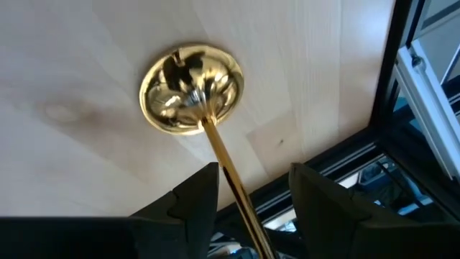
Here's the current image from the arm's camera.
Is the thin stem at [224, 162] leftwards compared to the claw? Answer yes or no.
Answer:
yes
